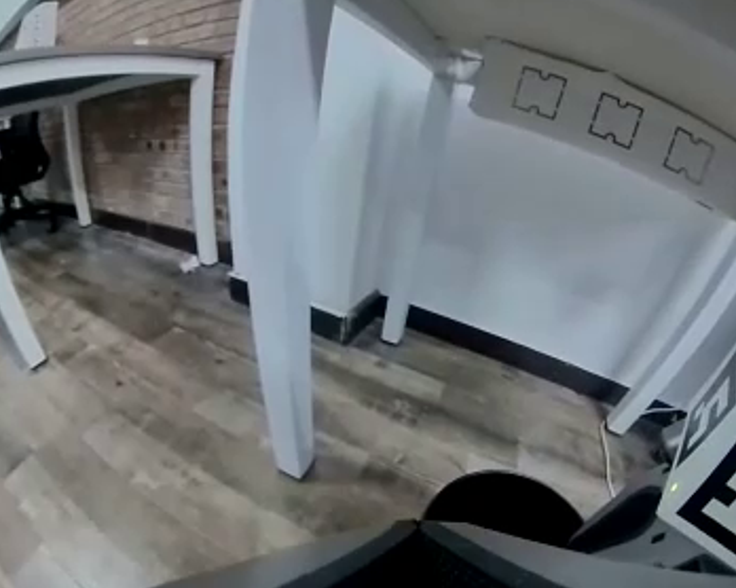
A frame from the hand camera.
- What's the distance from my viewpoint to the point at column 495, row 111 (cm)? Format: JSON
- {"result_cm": 49.1}
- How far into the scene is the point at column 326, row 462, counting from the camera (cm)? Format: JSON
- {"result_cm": 57.5}
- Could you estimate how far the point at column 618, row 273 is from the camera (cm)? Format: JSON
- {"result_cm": 70.8}
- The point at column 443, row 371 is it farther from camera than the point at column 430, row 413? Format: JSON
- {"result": true}
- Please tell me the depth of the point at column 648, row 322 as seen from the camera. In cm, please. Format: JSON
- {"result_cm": 70.3}
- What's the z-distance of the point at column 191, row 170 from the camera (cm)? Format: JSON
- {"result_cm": 121.8}
